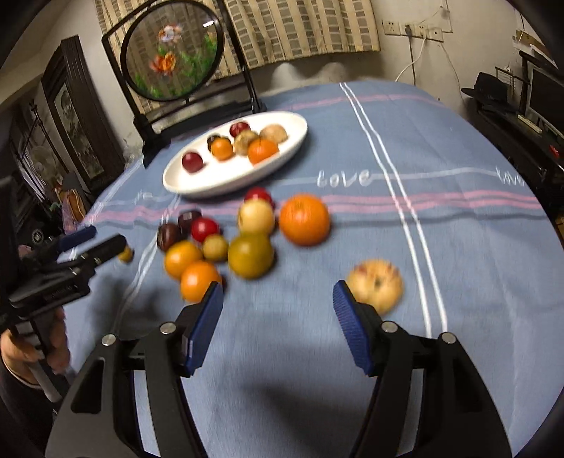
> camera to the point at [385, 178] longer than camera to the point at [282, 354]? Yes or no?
yes
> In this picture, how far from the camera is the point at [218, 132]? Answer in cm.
41.3 centimeters
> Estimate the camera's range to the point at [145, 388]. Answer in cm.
12.5 centimeters
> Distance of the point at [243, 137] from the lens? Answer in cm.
32.1 centimeters
